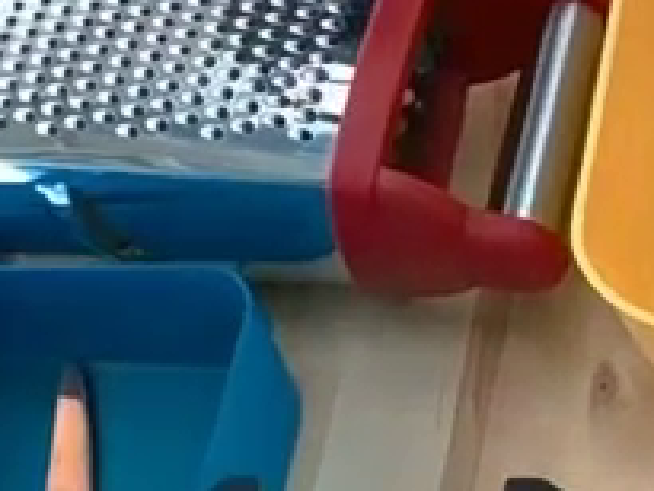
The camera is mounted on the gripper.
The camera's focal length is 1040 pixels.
the camera and the surface at (563, 58) more than 60 cm apart?
nope

Compute the depth of the surface at (480, 304) in camera coordinates.
Its depth is about 36.9 cm.

distance camera the surface at (489, 269)
Approximately 32.3 cm.

Please estimate how far the surface at (646, 447) lies from the surface at (563, 58).
Roughly 13.0 cm in a straight line.

What's the range from the camera to the surface at (492, 81)?
It's roughly 39.2 cm from the lens.

At what distance from the camera does the surface at (473, 361) appear?
35.8 cm or so.

